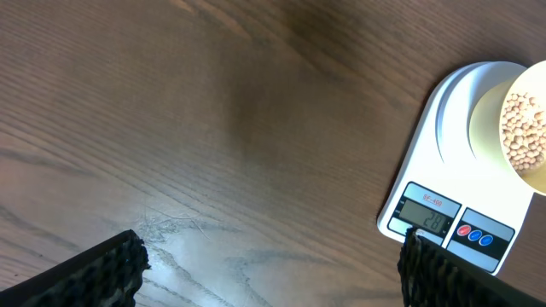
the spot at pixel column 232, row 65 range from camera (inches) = 10.9
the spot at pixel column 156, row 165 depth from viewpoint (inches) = 10.4
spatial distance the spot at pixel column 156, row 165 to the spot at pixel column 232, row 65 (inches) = 4.8
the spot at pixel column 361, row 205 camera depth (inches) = 11.6
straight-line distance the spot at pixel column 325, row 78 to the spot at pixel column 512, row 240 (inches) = 10.7
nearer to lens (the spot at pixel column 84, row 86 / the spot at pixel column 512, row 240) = spot at pixel column 84, row 86
